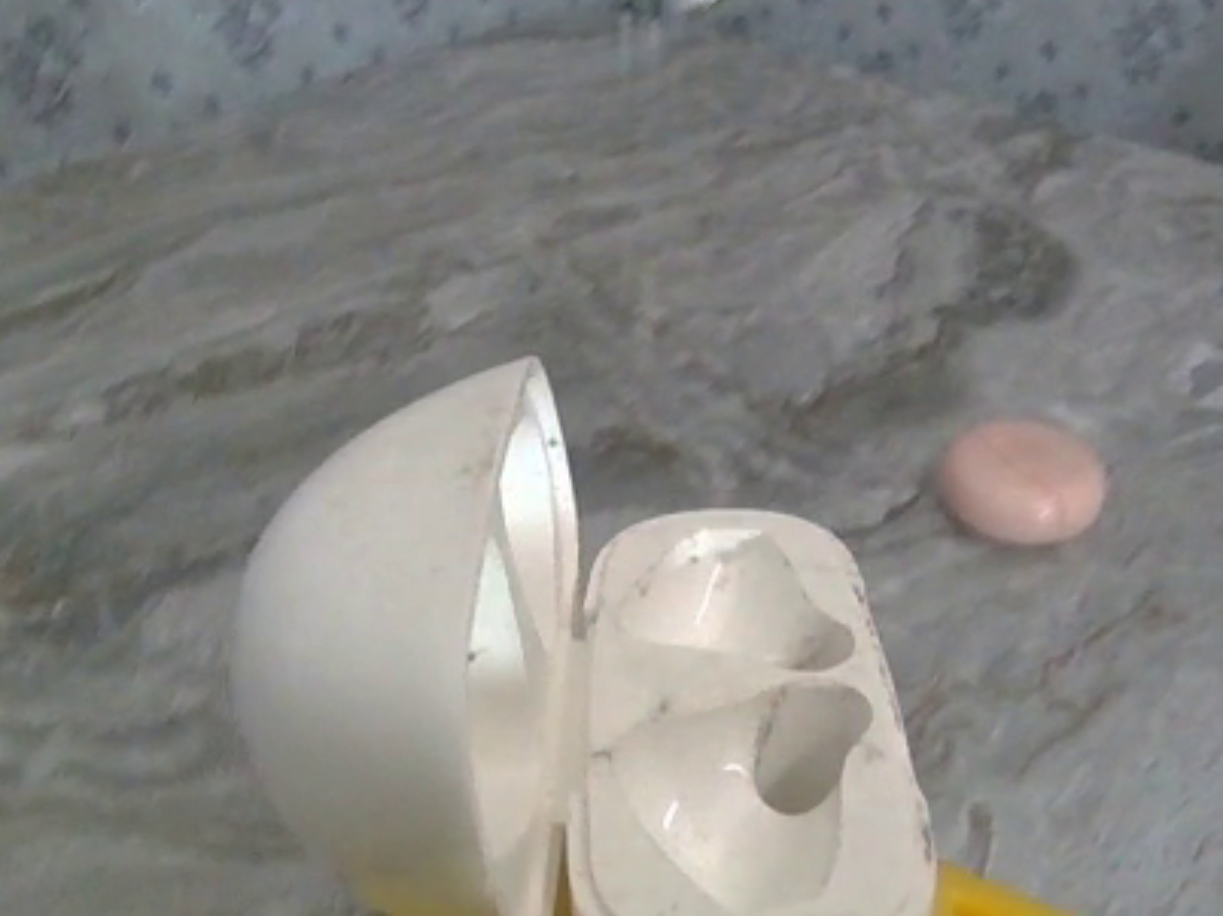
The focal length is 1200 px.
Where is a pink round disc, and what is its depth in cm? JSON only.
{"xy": [1023, 482], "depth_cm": 35.5}
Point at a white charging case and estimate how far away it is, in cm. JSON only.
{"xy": [743, 826], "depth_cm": 7.0}
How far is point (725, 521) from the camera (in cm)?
9.0
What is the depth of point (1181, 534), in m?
0.370
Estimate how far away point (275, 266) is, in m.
0.480
